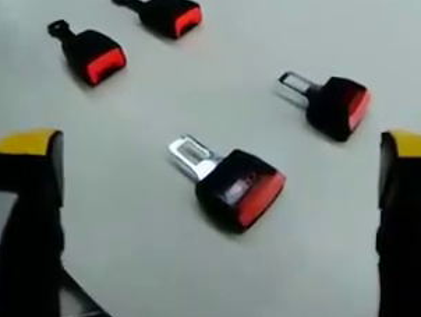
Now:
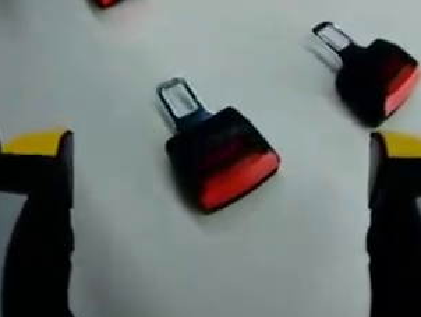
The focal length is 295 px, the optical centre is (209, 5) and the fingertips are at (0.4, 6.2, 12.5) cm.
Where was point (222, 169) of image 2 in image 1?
[247, 194]
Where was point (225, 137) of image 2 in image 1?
[239, 172]
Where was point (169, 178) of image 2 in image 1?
[202, 213]
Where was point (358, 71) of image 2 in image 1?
[322, 104]
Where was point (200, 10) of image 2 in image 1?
[179, 78]
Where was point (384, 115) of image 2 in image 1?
[350, 131]
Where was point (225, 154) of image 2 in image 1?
[244, 184]
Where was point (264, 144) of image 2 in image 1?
[271, 170]
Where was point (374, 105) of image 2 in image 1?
[341, 126]
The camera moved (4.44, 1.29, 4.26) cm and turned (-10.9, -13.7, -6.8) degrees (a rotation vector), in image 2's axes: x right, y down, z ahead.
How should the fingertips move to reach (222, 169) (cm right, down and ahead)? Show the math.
In image 1: (247, 194)
Lens distortion: significant, but it mostly cancels in the depth
Without the rotation = (247, 194) rotated by (10.9, 13.7, 6.8) degrees = (296, 137)
Parallax in x = 296 - 222 = 74 px
Pixels from centre = 296 - 209 = 87 px
Depth = (focal length * move right - pixels from centre * move ahead) / parallax = (295 * 4.44 - 87 * 4.26) / 74 = (1309.8 - 370.62) / 74 = 939.18 / 74 = 12.7 cm
Right of the camera: about 0.6 cm
Down from the camera: about 7.9 cm
Offset = (right, down, depth) - fingertips = (0.6, 7.9, 12.7) - (0.4, 6.2, 12.5) = (0.2, 1.7, 0.2) cm
Would closing now pinch that exact spot? maybe
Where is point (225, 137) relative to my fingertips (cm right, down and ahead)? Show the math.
In image 1: (239, 172)
Lens distortion: significant, but it mostly cancels in the depth
Without the rotation = (239, 172) rotated by (10.9, 13.7, 6.8) degrees = (291, 116)
Parallax in x = 291 - 225 = 66 px
Pixels from centre = 291 - 209 = 82 px
Depth = (focal length * move right - pixels from centre * move ahead) / parallax = (295 * 4.44 - 82 * 4.26) / 66 = (1309.8 - 349.32) / 66 = 960.48 / 66 = 14.6 cm
Right of the camera: about 0.8 cm
Down from the camera: about 7.0 cm
Offset = (right, down, depth) - fingertips = (0.8, 7.0, 14.6) - (0.4, 6.2, 12.5) = (0.4, 0.8, 2.1) cm
Would closing now pinch that exact spot? no
